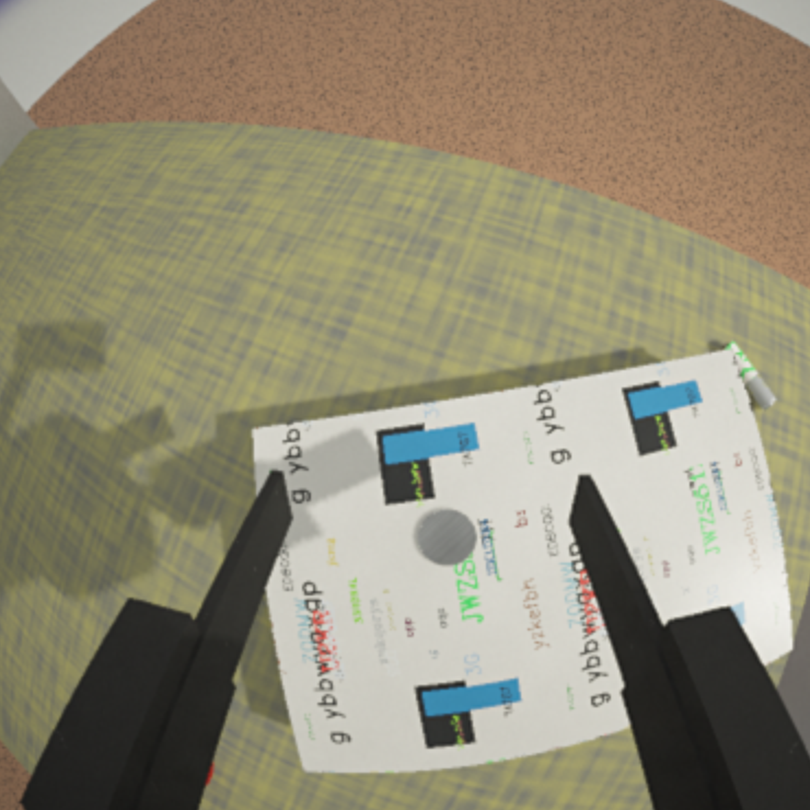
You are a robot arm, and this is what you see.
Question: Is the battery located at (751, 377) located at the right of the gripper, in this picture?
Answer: Yes.

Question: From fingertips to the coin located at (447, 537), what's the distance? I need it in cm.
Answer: 5.8

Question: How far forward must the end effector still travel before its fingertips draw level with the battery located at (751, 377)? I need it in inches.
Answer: 3.8

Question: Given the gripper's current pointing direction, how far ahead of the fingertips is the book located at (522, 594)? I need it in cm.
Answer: 2.0

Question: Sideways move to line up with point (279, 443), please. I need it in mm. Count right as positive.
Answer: -63

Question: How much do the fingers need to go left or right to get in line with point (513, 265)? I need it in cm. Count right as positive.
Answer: 4.5

